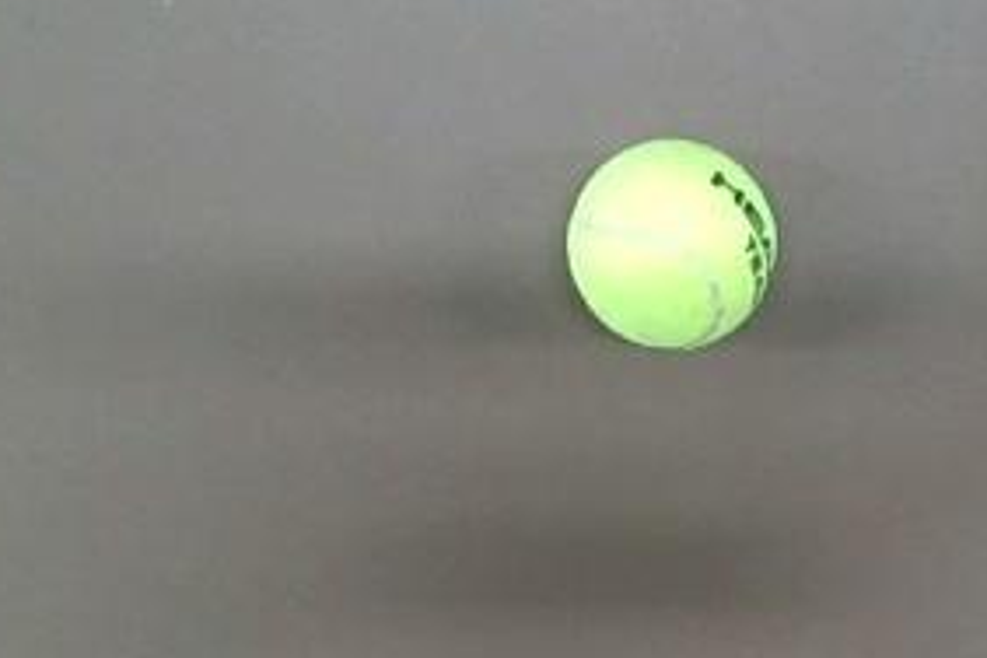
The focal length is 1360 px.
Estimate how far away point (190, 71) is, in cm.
44.2
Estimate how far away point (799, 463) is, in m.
0.480
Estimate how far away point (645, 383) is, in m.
0.471
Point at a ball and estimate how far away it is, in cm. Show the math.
Location: (673, 243)
Edges: (565, 246), (778, 246)
Size in the image = 778 - 565 = 213 px
Actual size: about 6.6 cm
Depth = focal length * actual size / size in the image = 1360 * 6.6 / 213 = 42.1 cm
